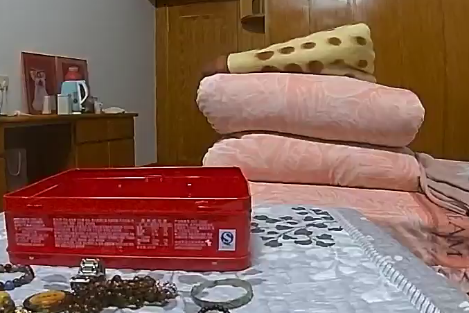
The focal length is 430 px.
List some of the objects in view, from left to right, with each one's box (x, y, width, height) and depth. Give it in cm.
1. red box: [4, 167, 247, 104], 38.2 cm
2. pink folded blanket: [197, 73, 228, 74], 107.2 cm
3. pink folded blanket: [203, 134, 218, 58], 116.5 cm

